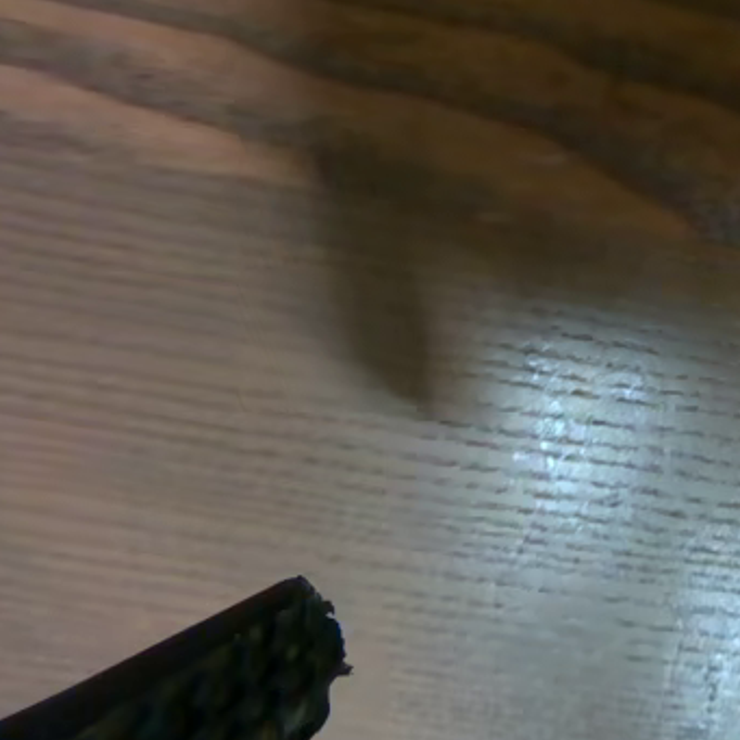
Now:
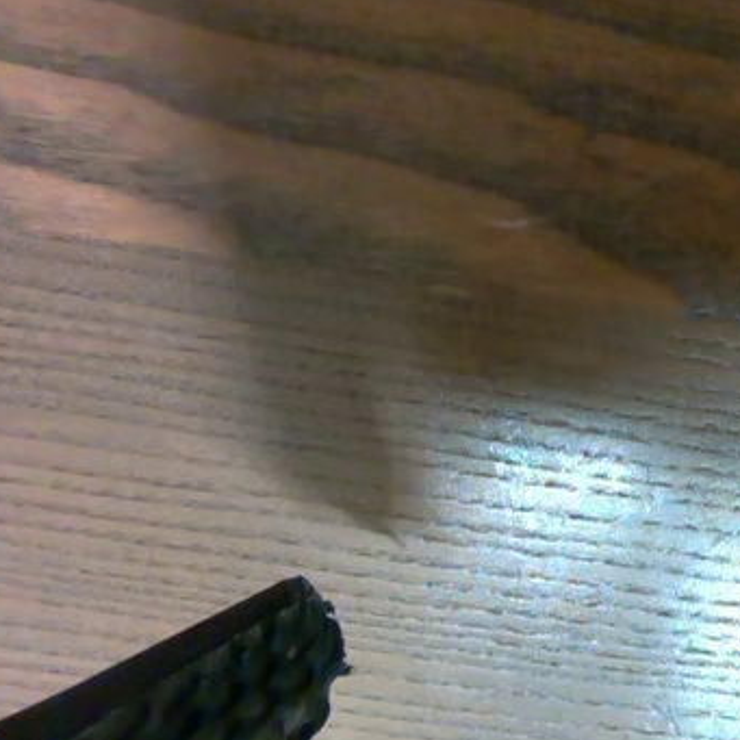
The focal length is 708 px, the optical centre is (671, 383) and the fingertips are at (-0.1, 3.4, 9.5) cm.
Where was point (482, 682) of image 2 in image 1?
[513, 579]
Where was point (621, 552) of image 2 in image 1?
[638, 455]
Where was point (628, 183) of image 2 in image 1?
[648, 124]
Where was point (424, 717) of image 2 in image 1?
[459, 613]
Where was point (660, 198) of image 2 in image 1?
[676, 137]
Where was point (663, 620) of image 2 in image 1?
[673, 520]
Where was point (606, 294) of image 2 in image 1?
[628, 221]
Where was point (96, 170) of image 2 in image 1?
[200, 111]
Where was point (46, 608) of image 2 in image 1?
[130, 508]
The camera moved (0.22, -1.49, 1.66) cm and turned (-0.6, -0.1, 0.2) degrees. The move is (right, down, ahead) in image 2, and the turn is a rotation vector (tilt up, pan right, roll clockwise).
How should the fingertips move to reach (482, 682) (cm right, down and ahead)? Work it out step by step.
Match in image 1: (513, 579)
Lens distortion: small
With the camera's turn undone = (513, 579) rotated by (0.6, 0.1, -0.2) degrees = (515, 572)
Shift in y = 572 - 682 = -110 px
Pixels from centre = 572 - 383 = 189 px
Depth = (focal length × move down - pixels from centre × move ahead) / shift = (708 × (-1.49) - 189 × 1.66) / (-110) = (-1054.92 - 313.74) / (-110) = -1368.66 / (-110) = 12.4 cm
Right of the camera = (x - centre x) × depth / focal length = (482 - 671) × 12.4 / 708 = -3.3 cm
Down from the camera = (y - centre y) × depth / focal length = (682 - 383) × 12.4 / 708 = 5.2 cm
Offset = (right, down, depth) - fingertips = (-3.3, 5.2, 12.4) - (-0.1, 3.4, 9.5) = (-3.2, 1.8, 2.9) cm
Would the fingertips close on that exact spot? no
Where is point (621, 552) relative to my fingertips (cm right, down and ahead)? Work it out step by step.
Match in image 1: (638, 455)
Lens distortion: small
With the camera's turn undone = (638, 455) rotated by (0.6, 0.1, -0.2) degrees = (640, 448)
Shift in y = 448 - 552 = -104 px
Pixels from centre = 448 - 383 = 65 px
Depth = (focal length × move down - pixels from centre × move ahead) / shift = (708 × (-1.49) - 65 × 1.66) / (-104) = (-1054.92 - 107.9) / (-104) = -1162.82 / (-104) = 11.2 cm
Right of the camera = (x - centre x) × depth / focal length = (621 - 671) × 11.2 / 708 = -0.8 cm
Down from the camera = (y - centre y) × depth / focal length = (552 - 383) × 11.2 / 708 = 2.7 cm
Offset = (right, down, depth) - fingertips = (-0.8, 2.7, 11.2) - (-0.1, 3.4, 9.5) = (-0.7, -0.7, 1.7) cm
Would the fingertips close on that exact spot? no
